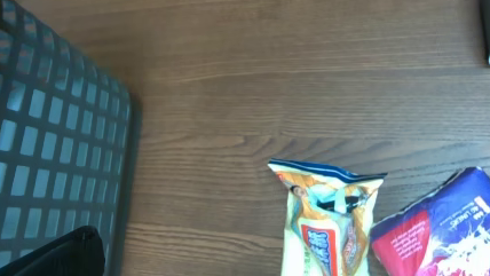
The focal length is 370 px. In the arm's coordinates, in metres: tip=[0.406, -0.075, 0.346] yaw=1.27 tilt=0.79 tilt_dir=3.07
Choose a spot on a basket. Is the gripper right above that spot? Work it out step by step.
Basket: at (31, 116)
Spot straight below the gripper: (354, 239)
Offset right in the image ≈ -0.284 m
Offset up in the image ≈ 0.106 m
Image right, in the arm's axes = (cos(yaw), sin(yaw)) = (cos(1.27), sin(1.27)) = (0.296, 0.955)
Image up, in the arm's axes = (-sin(yaw), cos(yaw)) = (-0.955, 0.296)
Move = offset right * image right + offset up * image up = -0.284 * (0.296, 0.955) + 0.106 * (-0.955, 0.296) = (-0.185, -0.240) m
Target = tip + move = (0.406, -0.075) + (-0.185, -0.240) = (0.221, -0.315) m
Distance to move = sqrt((-0.185)^2 + (-0.240)^2) = 0.303 m
Lined up (within 0.02 m)? 0.303 >= 0.02, so no
